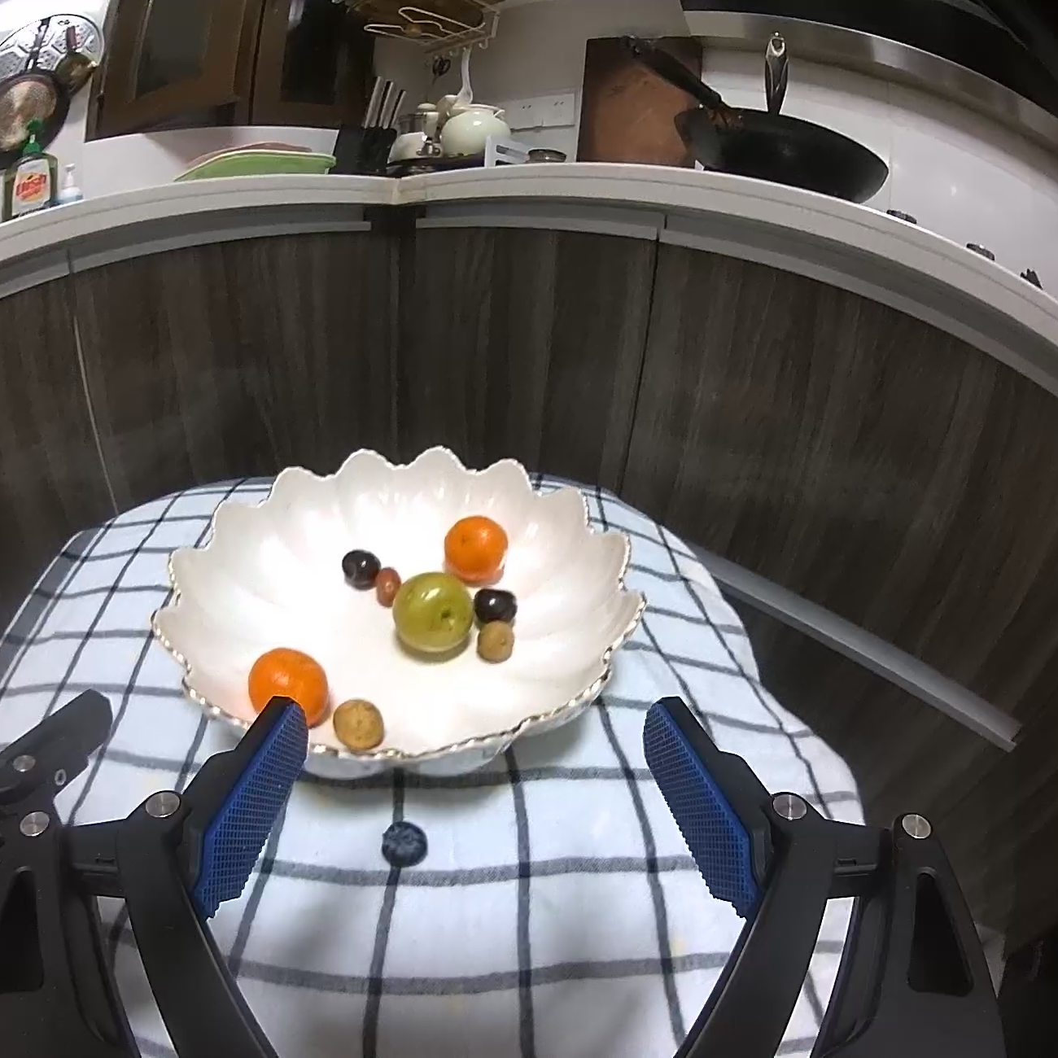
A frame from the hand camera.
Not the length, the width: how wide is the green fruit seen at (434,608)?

Around 0.046 m.

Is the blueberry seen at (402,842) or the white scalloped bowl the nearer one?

The blueberry.

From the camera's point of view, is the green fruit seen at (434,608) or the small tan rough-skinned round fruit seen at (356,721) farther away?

The green fruit.

